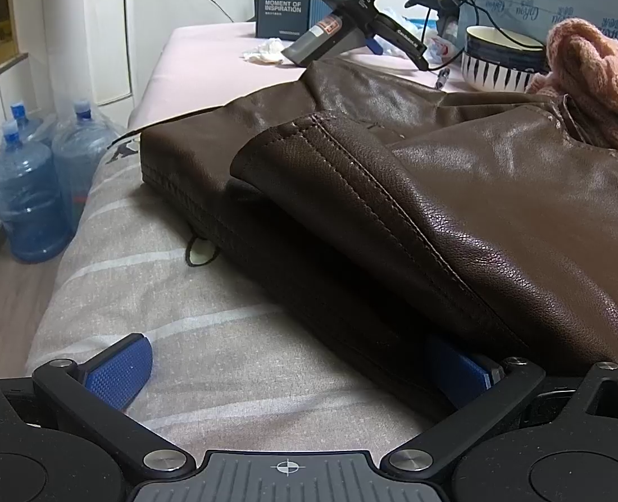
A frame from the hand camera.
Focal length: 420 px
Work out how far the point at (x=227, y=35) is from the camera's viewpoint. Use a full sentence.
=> Relative to the camera, the point at (x=227, y=35) sits at a depth of 73.1 centimeters.
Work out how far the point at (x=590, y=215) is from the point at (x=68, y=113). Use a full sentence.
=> The estimated distance from the point at (x=68, y=113) to the point at (x=590, y=215) is 152.7 centimeters.
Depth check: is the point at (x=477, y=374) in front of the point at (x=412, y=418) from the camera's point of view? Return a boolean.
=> True
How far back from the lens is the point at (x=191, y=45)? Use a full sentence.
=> The estimated depth of the point at (x=191, y=45) from the camera is 64.8 centimeters.
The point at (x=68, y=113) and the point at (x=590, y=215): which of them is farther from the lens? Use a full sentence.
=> Given the point at (x=68, y=113) and the point at (x=590, y=215), the farther one from the lens is the point at (x=68, y=113).
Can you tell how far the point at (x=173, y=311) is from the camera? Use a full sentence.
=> From the viewpoint of this photo, the point at (x=173, y=311) is 16.2 centimeters away.
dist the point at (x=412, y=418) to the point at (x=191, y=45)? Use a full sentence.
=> The distance of the point at (x=412, y=418) from the point at (x=191, y=45) is about 70.2 centimeters.
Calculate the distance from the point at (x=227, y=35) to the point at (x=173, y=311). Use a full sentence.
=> The actual distance between the point at (x=227, y=35) and the point at (x=173, y=311) is close to 72.7 centimeters.
